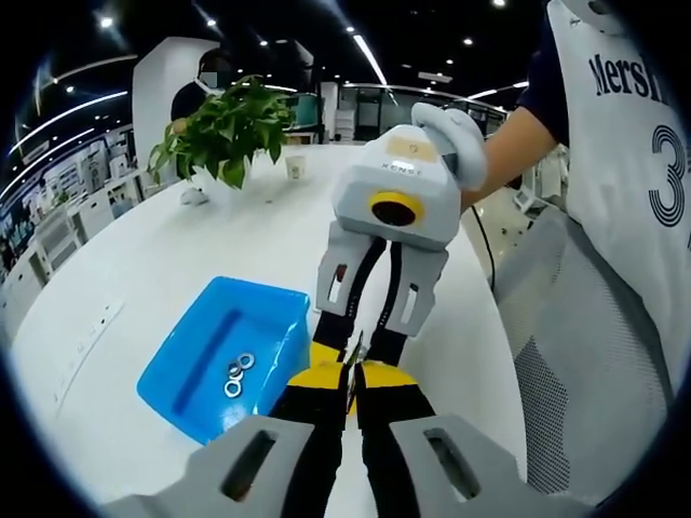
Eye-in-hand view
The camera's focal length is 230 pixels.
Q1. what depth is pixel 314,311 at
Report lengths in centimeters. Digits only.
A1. 27

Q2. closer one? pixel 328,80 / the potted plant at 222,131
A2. potted plant at 222,131

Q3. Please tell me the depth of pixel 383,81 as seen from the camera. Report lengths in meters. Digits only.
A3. 4.45

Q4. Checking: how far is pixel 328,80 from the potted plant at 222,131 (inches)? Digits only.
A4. 243

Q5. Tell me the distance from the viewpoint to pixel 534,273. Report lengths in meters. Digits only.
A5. 0.25

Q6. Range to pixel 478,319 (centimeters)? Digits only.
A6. 26

